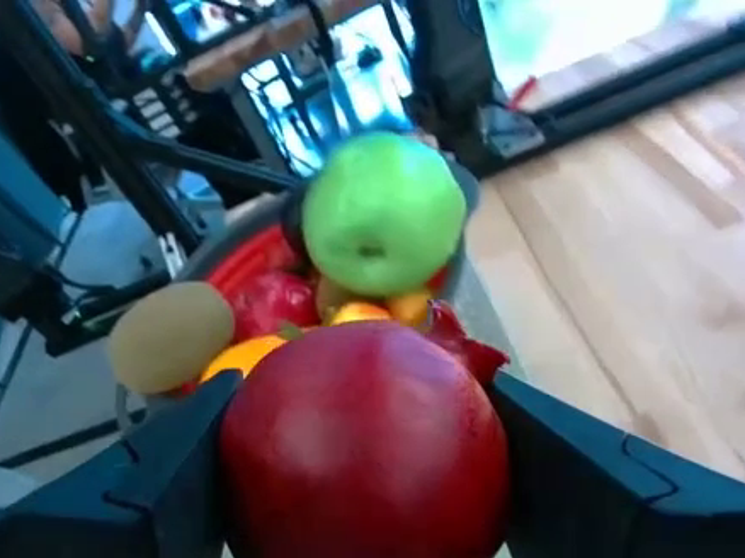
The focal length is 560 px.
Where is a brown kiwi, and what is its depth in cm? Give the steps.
Location: (172, 332)
Edges: (111, 363), (229, 311)
Size in pixels = √((229 - 111)² + (363 - 311)²) = 129 px
Real size ≈ 6.6 cm
Distance from the camera = focal length × real size / size in pixels = 560 × 6.6 / 129 = 28.7 cm
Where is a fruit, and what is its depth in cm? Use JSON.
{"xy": [364, 441], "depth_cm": 7.7}
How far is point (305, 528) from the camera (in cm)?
7.7
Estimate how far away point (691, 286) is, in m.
0.452
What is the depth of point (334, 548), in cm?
7.7
